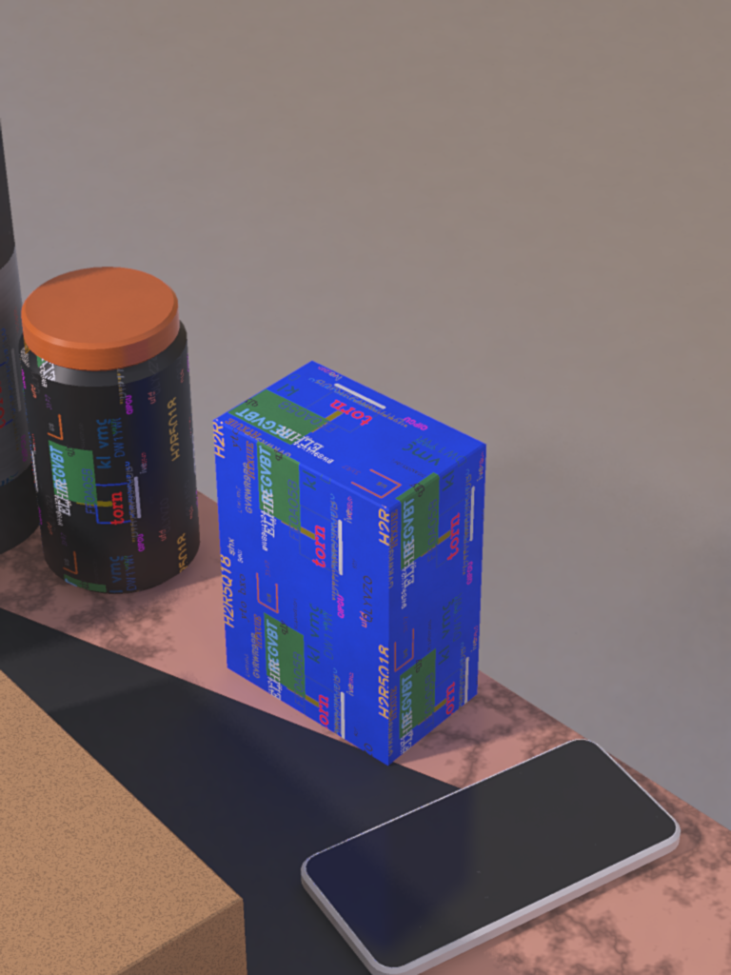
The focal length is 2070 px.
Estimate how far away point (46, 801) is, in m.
0.780
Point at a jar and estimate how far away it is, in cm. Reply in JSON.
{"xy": [110, 428], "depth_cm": 95.4}
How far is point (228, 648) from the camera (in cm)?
96.3
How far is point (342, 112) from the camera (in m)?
3.425
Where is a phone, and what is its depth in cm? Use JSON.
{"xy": [487, 858], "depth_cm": 86.3}
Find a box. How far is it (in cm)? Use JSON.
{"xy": [351, 556], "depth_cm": 86.6}
